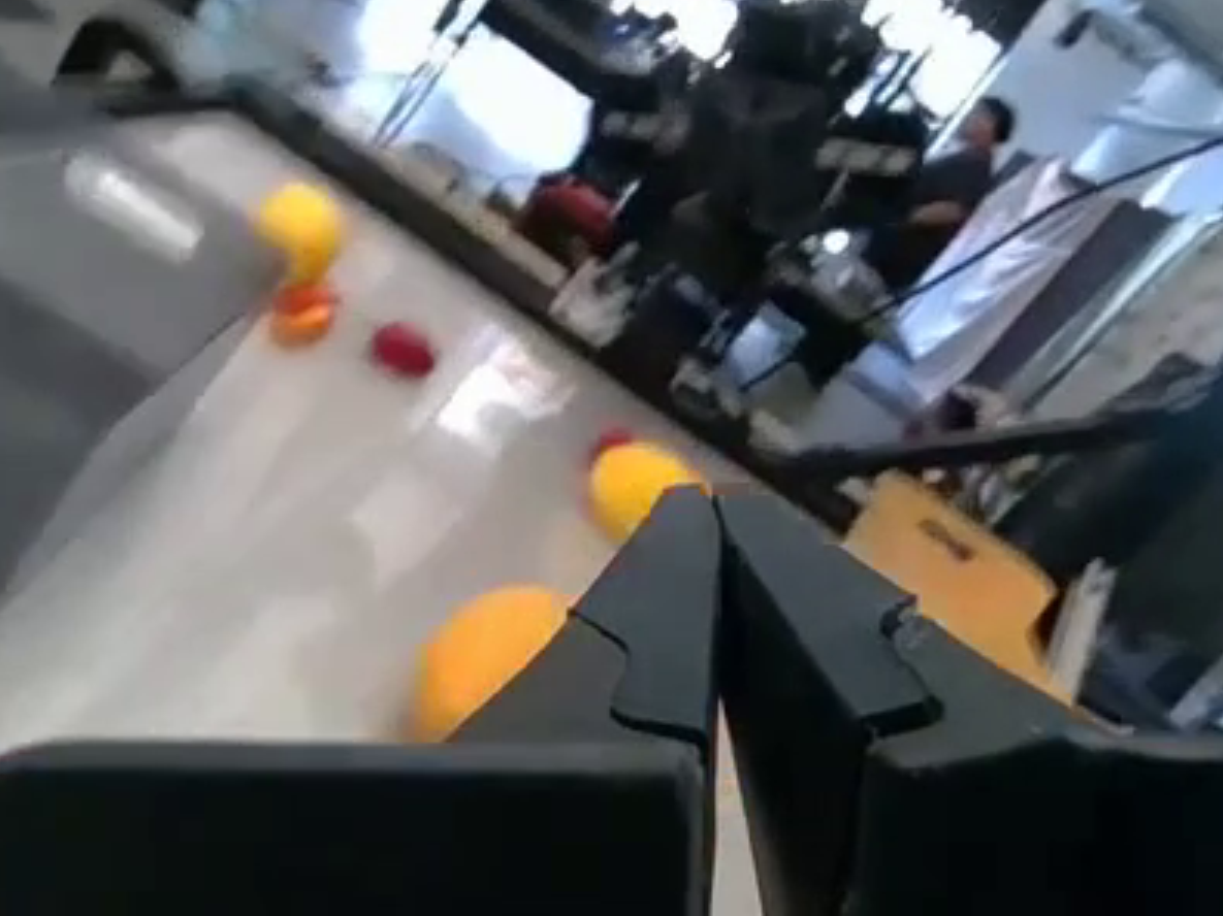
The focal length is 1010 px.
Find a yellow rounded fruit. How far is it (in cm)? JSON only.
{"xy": [493, 635], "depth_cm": 33.1}
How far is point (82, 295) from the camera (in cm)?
41.0
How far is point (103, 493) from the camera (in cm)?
33.3
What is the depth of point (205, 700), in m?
0.304
